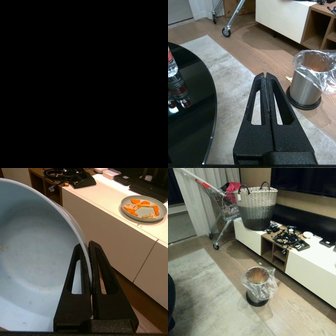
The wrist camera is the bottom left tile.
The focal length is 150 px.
[request] Is the spot at pixel (145, 263) set back farther from the camera than the spot at pixel (25, 175)? (yes/no)
[reply] No
[request] The spot at pixel (35, 185) or the spot at pixel (165, 244), farther from camera? Answer in a sentence.
[reply] The spot at pixel (35, 185) is the farther one.
[request] The spot at pixel (116, 208) vs the spot at pixel (79, 187), which is nearer the lens? Answer in a sentence.
[reply] I'd say the spot at pixel (116, 208).
[request] what is distance between the spot at pixel (79, 187) and the spot at pixel (35, 185)
Give it in centimeters. Tell me briefly.
[reply] Roughly 46.6 cm in a straight line.
[request] Say the depth of the spot at pixel (37, 174). Give it in centimeters. Tell me briefly.
[reply] Looks like 98.1 cm.
[request] Distance, the spot at pixel (145, 263) to the spot at pixel (37, 174)? Give it in centimeters. Tell me briefly.
[reply] Around 85.6 cm.
